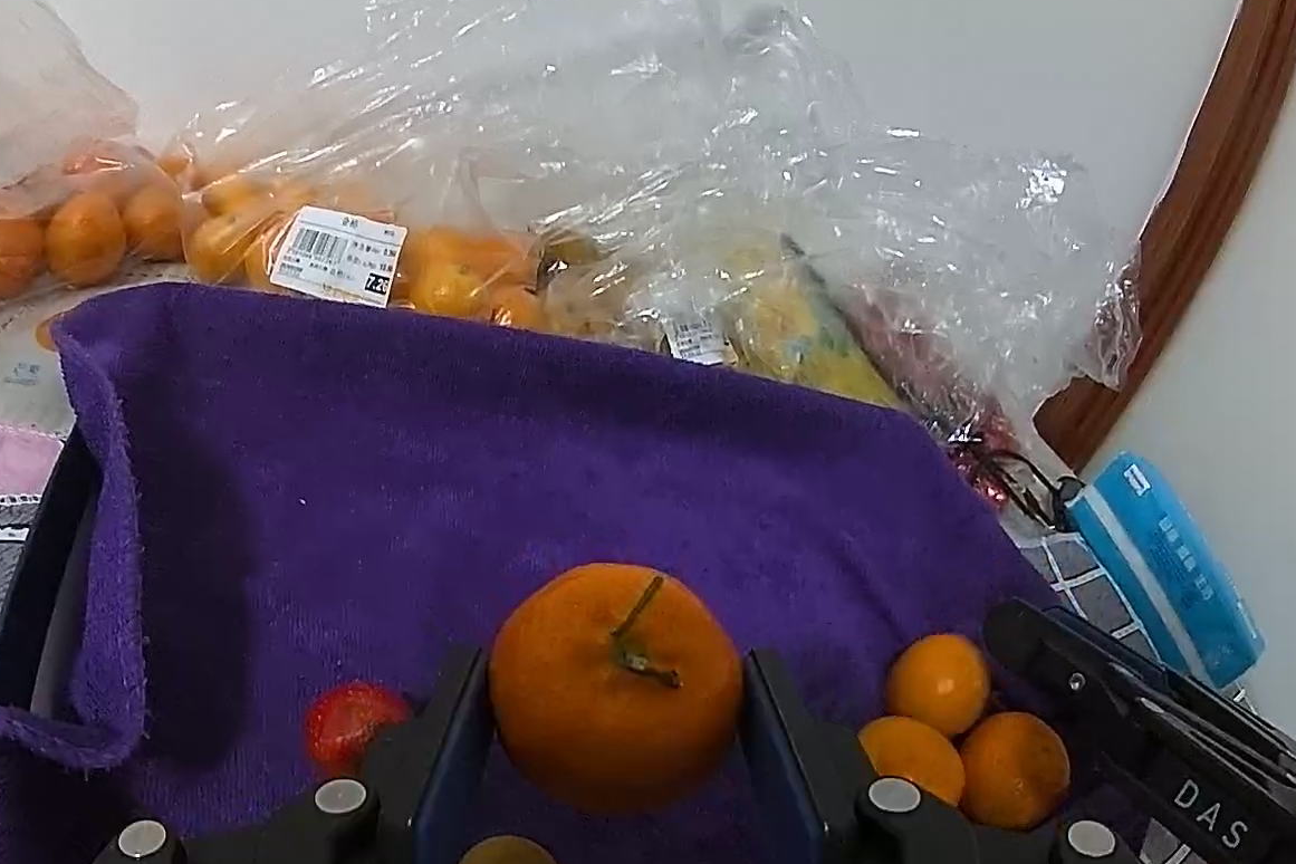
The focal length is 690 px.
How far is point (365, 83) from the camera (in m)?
0.24
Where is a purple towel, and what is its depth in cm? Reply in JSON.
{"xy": [332, 493], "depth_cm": 19.0}
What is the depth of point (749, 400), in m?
0.27
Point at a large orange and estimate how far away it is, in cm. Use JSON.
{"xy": [616, 684], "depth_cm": 9.9}
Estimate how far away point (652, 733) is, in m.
0.10
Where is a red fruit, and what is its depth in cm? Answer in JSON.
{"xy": [344, 720], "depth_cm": 12.1}
